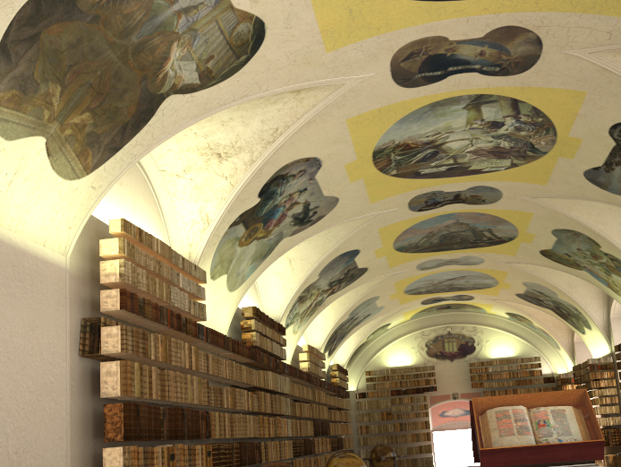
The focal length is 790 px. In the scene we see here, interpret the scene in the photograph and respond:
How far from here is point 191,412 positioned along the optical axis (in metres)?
12.8

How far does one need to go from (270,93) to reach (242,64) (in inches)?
46.6

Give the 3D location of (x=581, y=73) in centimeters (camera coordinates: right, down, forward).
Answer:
(448, -265, 1309)

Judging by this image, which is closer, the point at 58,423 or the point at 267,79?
the point at 58,423

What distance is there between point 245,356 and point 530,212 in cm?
900

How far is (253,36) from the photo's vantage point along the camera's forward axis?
10628 mm

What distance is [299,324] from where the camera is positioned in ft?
81.4

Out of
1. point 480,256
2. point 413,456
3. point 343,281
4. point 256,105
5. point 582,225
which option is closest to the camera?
point 256,105

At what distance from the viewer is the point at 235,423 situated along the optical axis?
15.6 metres

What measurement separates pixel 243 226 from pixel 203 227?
129 centimetres

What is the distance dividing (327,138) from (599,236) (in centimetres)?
984

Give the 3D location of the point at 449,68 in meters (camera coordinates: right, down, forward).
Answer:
(2.31, -2.72, 13.20)

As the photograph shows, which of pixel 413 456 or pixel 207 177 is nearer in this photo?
pixel 207 177

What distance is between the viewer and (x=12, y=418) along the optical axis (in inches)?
337

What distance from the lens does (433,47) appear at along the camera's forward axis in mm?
12424

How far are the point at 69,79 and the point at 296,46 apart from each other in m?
3.56

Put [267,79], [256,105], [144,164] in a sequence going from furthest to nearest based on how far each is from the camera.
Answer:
[144,164] → [256,105] → [267,79]

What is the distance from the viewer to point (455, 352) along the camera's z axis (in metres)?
38.6

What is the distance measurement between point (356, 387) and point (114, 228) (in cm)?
2950

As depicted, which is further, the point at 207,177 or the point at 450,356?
the point at 450,356

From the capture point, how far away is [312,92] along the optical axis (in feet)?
42.6

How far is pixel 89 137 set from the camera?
9.85 metres

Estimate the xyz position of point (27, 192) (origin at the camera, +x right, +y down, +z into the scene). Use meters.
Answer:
(-3.19, -0.46, 9.17)
